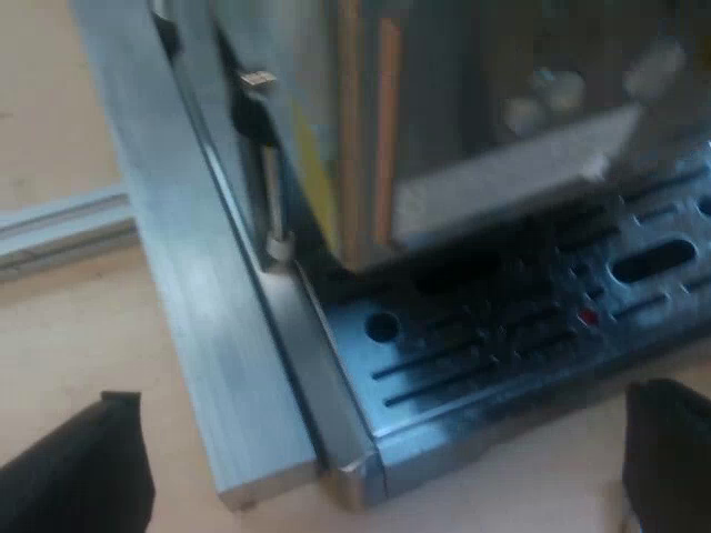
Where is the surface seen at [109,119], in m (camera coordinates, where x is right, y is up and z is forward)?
(-0.163, 0.105, 0.434)

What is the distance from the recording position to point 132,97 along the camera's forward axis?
443 millimetres

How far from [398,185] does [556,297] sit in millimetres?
249

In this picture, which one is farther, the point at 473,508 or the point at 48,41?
the point at 48,41

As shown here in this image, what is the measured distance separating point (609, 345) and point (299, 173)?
0.808 feet

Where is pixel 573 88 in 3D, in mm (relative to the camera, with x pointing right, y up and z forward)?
(49, 45, 158)

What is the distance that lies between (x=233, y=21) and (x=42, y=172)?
0.307 m

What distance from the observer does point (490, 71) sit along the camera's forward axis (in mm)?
143

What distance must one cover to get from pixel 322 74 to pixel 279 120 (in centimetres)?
6.3

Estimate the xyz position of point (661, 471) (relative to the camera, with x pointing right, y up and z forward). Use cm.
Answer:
(4.6, -2.9, 10.6)

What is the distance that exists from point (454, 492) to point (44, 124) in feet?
1.250

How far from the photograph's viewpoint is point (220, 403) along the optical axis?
0.349 m

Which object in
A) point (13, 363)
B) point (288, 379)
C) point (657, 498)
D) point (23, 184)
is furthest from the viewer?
point (23, 184)

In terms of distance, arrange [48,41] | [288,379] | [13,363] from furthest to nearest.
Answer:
1. [48,41]
2. [13,363]
3. [288,379]

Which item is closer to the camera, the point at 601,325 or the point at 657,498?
the point at 657,498

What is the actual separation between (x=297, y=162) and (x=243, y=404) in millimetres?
186

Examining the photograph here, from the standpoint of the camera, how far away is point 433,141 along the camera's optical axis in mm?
153

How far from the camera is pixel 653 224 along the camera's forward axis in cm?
41.7

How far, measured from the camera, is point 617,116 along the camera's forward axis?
0.173 metres

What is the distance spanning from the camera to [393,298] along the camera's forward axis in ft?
1.237

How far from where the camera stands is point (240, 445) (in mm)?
340

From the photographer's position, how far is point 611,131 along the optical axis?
7.01 inches
